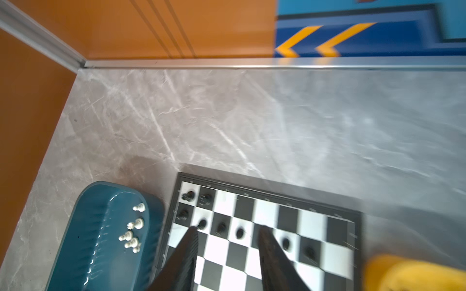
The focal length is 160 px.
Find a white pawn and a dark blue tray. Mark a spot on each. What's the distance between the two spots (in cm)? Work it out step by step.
White pawn: pixel (138, 208), depth ≈ 33.3 cm
Dark blue tray: pixel (94, 264), depth ≈ 33.5 cm
Difference in the image plane ≈ 14.1 cm
Depth difference = 33.5 − 33.3 = 0.2 cm
Total distance = √(difference in the image plane² + depth difference²) = √(14.1² + 0.2²) = 14.1 cm
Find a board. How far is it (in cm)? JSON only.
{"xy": [319, 227], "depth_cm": 25.1}
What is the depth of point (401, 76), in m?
0.299
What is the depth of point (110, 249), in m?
0.335
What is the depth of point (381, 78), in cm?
30.6
